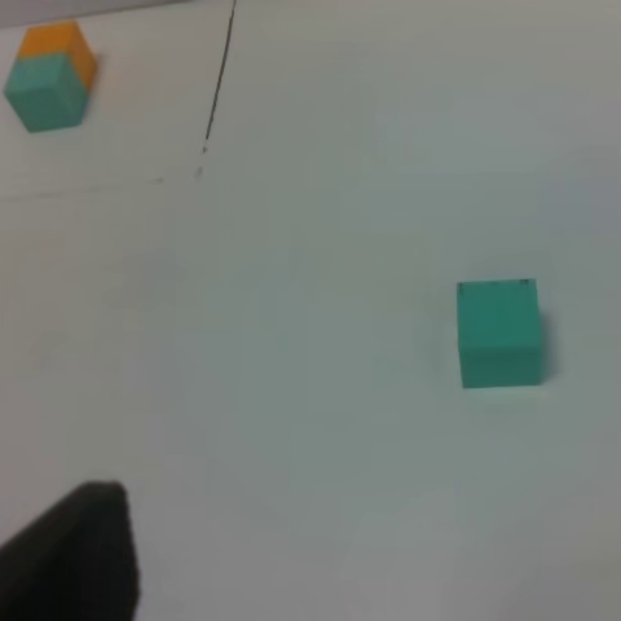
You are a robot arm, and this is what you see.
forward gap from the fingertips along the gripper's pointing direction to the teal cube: 24.7 centimeters
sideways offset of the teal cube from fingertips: Right 6.6 centimeters
